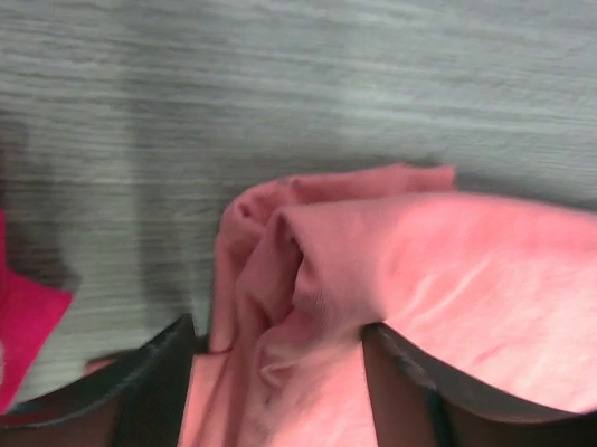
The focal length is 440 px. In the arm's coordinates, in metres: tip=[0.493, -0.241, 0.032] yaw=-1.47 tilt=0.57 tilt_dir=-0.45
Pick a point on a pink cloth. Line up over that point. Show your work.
Pink cloth: at (526, 293)
Spot straight below the gripper: (281, 324)
Gap right in the picture ≈ 0.091 m
Gap up in the picture ≈ 0.004 m
Picture right, in the arm's axes = (cos(yaw), sin(yaw)) = (cos(-1.47), sin(-1.47)) = (0.101, -0.995)
Picture up, in the arm's axes = (-sin(yaw), cos(yaw)) = (0.995, 0.101)
Move = gap right × picture right + gap up × picture up = 0.091 × (0.101, -0.995) + 0.004 × (0.995, 0.101) = (0.013, -0.090) m
Goal = tip + move = (0.493, -0.241) + (0.013, -0.090) = (0.506, -0.331) m
Distance to move = √(0.013² + (-0.090)²) = 0.091 m
Lined up before moving (within 0.02 m)? 0.091 ≥ 0.02, so no
